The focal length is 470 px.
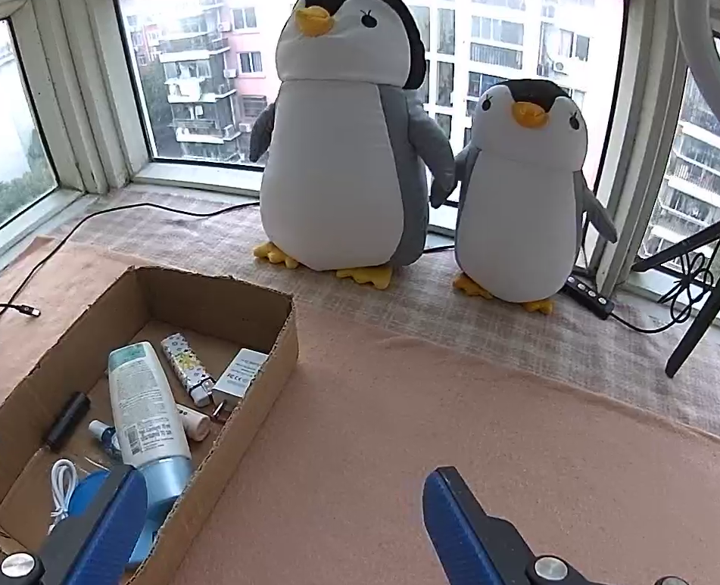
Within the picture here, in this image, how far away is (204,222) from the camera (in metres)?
0.573

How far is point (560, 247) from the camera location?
0.404 metres

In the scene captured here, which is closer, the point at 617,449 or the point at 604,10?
the point at 617,449

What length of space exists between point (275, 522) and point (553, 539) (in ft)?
0.631

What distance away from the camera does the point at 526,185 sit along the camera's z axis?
15.07 inches

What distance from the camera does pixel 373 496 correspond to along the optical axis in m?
0.296

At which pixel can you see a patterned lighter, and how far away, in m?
(185,363), 0.358 m

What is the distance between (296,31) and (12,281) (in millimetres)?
462

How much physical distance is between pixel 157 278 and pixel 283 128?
0.608ft

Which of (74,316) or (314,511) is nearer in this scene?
(314,511)

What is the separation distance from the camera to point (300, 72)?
389 mm

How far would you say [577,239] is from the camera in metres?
0.410

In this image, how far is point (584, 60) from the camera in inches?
15.68

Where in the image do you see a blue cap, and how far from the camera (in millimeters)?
[166, 478], 255 millimeters

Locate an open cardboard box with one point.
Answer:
[272, 346]

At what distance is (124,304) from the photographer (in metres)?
0.383

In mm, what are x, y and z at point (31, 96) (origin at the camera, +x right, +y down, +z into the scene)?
(-472, -318, 533)

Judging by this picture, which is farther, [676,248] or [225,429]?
[676,248]

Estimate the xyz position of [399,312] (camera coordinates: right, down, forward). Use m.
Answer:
(0.038, 0.018, 0.446)

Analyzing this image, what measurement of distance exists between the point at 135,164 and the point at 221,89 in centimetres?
20.1
